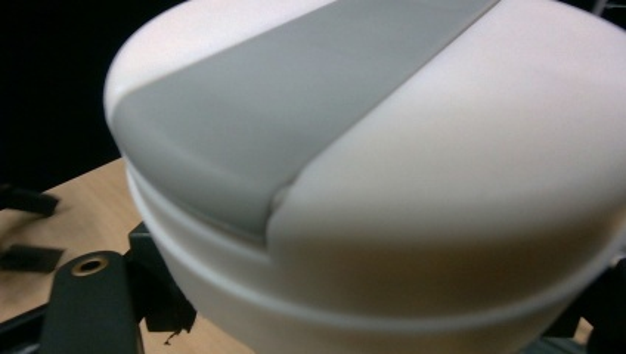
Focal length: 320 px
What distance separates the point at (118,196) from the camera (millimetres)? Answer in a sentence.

The range from the camera to the point at (118,196) is 403 millimetres.

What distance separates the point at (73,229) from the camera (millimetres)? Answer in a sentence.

The range from the camera to the point at (73,229) is 361 millimetres.

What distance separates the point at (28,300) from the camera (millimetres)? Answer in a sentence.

The range from the camera to the point at (28,300) is 276 millimetres.

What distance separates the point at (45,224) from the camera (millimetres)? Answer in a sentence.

The range from the camera to the point at (45,224) is 367 millimetres.

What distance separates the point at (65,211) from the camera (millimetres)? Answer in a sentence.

The range from the camera to the point at (65,211) is 385 millimetres.

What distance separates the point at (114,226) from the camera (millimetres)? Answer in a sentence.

The range from the camera to the point at (114,226) is 364 millimetres.

